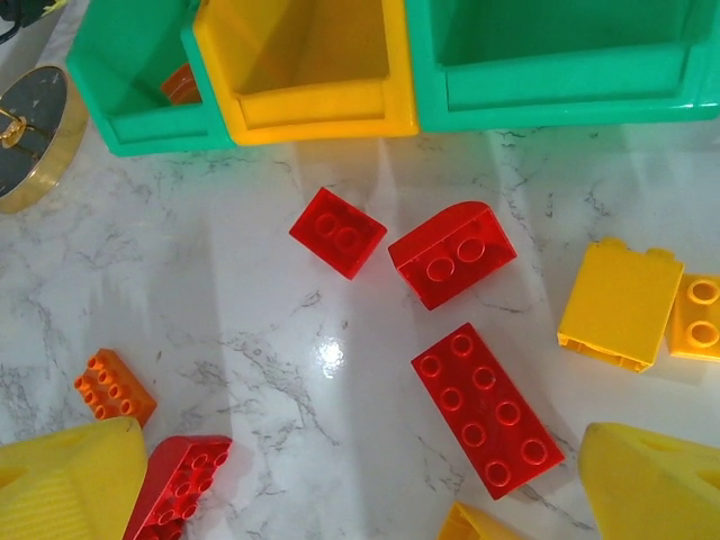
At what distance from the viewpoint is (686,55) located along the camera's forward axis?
16.4 centimetres

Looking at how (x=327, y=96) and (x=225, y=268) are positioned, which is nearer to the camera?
(x=327, y=96)

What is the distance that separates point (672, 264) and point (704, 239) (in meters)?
0.042

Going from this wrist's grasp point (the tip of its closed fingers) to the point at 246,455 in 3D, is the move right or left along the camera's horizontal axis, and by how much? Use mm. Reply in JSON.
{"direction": "left", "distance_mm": 62}

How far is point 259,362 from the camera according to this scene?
0.254 meters

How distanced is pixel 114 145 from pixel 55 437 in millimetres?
296

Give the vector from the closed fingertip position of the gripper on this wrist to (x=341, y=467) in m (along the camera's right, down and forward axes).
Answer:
(-0.010, 0.059, 0.123)

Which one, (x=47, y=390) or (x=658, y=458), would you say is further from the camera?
(x=47, y=390)

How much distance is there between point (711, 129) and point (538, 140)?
2.78 inches

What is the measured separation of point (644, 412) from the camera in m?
0.172

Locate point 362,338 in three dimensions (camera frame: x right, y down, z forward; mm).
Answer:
(2, 34, 231)

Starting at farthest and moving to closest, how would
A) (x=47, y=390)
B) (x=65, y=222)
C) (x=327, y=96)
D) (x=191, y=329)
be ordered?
(x=65, y=222) → (x=47, y=390) → (x=191, y=329) → (x=327, y=96)

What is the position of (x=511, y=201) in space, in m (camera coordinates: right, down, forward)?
(0.075, -0.036, 0.219)

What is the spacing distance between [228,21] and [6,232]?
1.080ft

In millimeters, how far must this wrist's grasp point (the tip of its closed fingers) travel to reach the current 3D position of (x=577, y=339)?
105

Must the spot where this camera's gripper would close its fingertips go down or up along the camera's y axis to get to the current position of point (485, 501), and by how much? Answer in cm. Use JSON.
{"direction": "down", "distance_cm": 6.0}

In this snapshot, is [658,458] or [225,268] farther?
[225,268]

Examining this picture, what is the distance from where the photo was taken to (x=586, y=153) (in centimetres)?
21.1

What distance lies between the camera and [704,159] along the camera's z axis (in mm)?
189

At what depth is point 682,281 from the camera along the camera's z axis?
0.170m

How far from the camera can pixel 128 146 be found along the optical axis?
0.316 m

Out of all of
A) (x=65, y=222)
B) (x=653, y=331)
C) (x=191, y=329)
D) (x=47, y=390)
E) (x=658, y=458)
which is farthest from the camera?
(x=65, y=222)

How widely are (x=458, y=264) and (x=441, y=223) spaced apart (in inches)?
0.82

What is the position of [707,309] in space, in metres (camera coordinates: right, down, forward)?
(0.130, 0.014, 0.164)

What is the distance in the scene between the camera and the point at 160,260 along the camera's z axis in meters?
0.315

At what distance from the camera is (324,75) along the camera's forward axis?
29.4 centimetres

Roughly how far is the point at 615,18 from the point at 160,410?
0.336 meters
